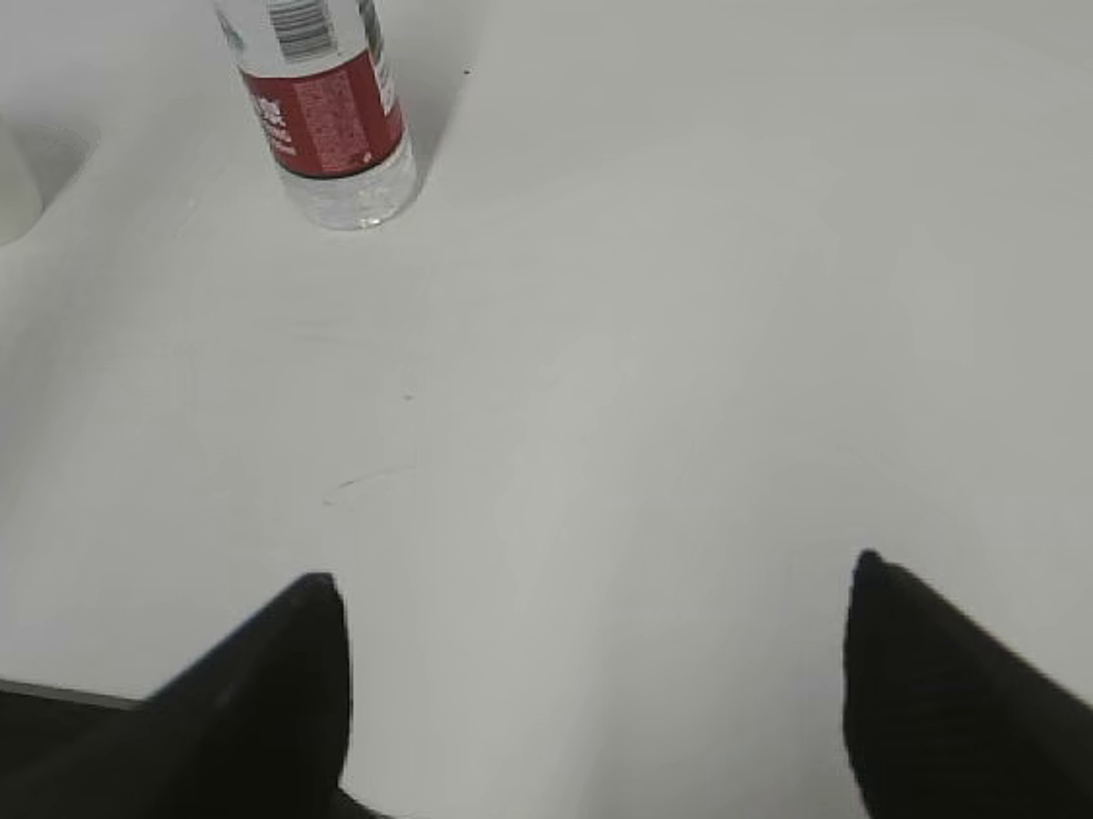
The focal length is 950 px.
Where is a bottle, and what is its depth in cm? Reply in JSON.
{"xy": [325, 107], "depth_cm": 39.5}
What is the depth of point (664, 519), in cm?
36.1
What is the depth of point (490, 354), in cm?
41.0
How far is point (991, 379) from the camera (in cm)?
39.2
